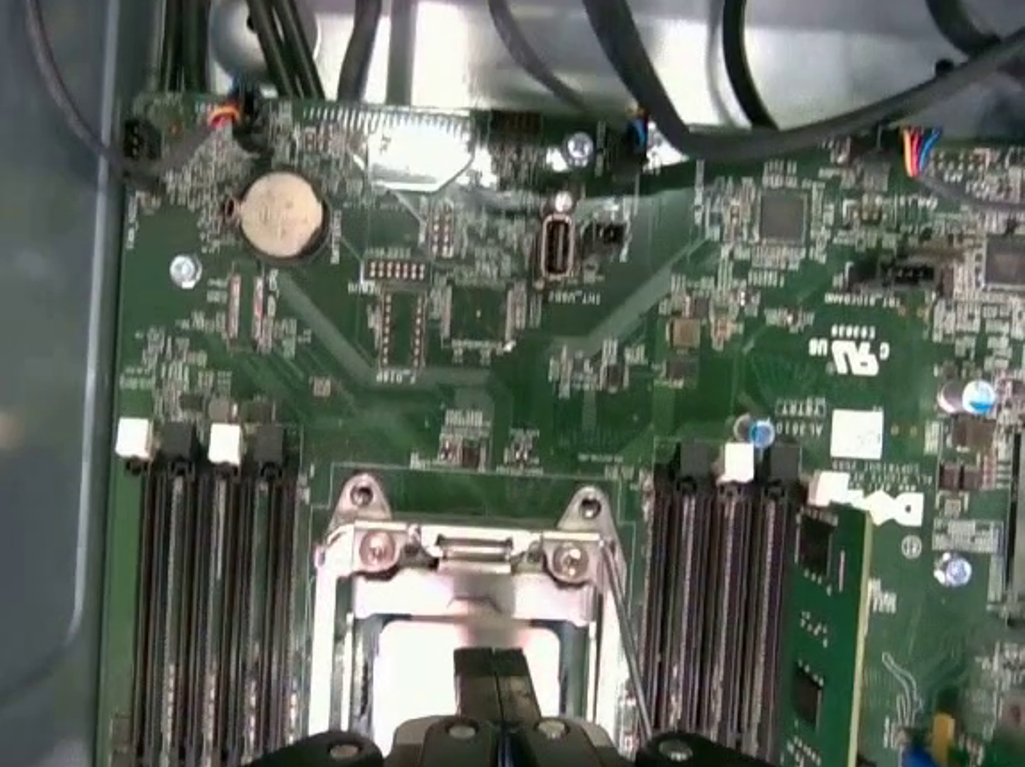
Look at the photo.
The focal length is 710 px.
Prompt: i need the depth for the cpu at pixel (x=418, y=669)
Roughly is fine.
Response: The camera is 17cm from the cpu at pixel (x=418, y=669).

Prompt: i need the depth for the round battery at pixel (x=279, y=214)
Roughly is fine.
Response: The camera is 17cm from the round battery at pixel (x=279, y=214).

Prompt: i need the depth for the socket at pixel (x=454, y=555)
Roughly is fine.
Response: The camera is 17cm from the socket at pixel (x=454, y=555).

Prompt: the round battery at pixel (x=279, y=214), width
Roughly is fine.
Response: It measures about 2cm.

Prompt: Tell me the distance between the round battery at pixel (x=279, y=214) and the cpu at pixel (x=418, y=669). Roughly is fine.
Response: approx 11cm

